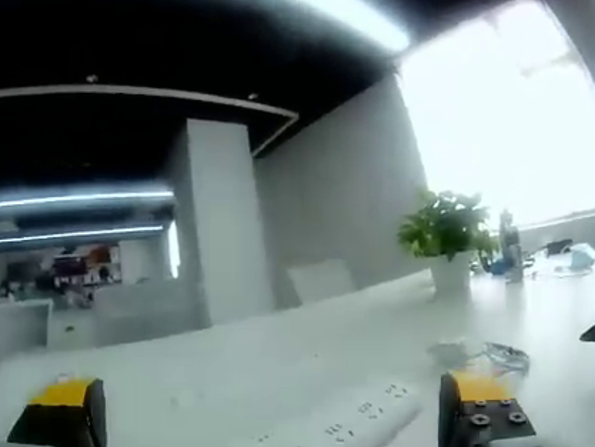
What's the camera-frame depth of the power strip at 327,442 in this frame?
roughly 18.9 centimetres
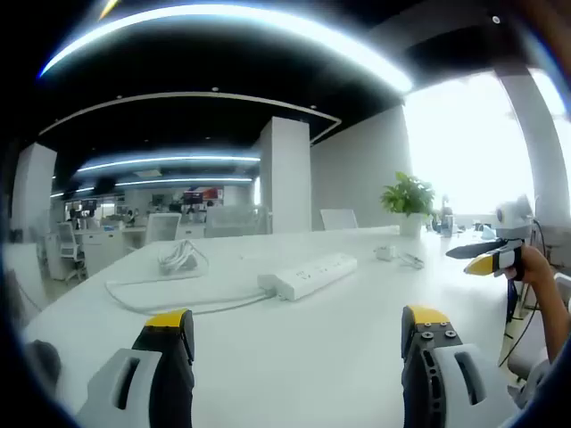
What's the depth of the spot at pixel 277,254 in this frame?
roughly 54.3 centimetres
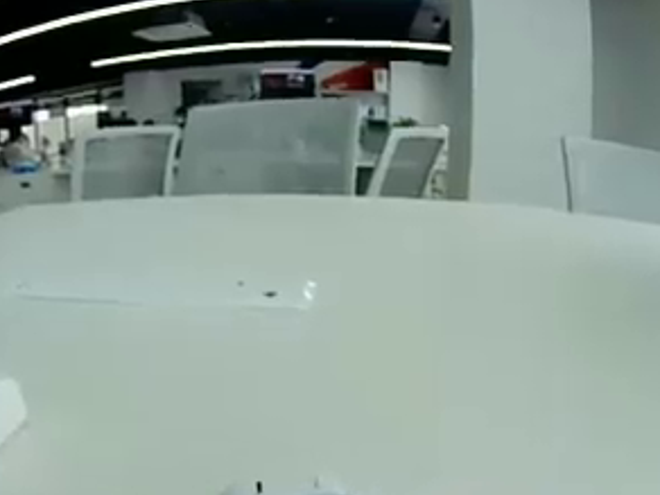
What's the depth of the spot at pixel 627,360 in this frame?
roughly 28.0 centimetres
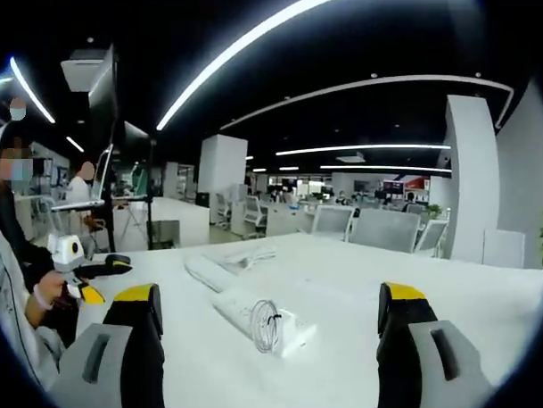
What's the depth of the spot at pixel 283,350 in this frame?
roughly 24.2 centimetres
